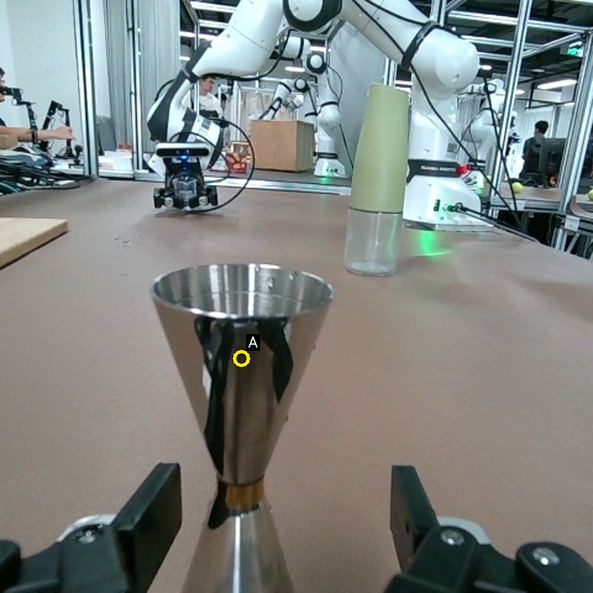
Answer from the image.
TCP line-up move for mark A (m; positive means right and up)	(-0.006, +0.054)
